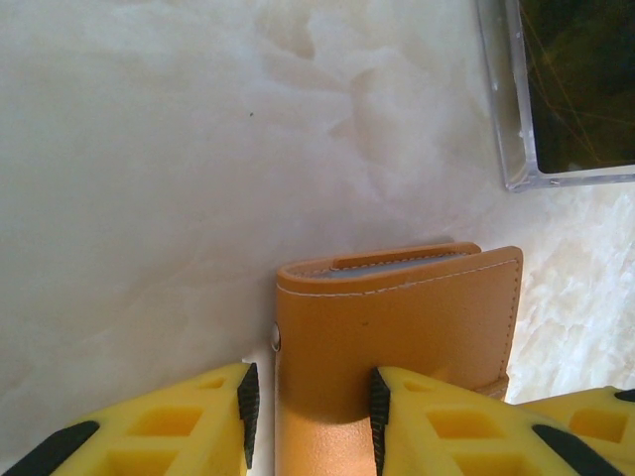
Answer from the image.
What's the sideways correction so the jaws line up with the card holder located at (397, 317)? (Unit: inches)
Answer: 0.7 inches right
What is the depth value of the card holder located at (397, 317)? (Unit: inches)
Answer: Around 3.5 inches
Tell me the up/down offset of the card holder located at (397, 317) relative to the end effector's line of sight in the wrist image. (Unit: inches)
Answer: 0.7 inches up
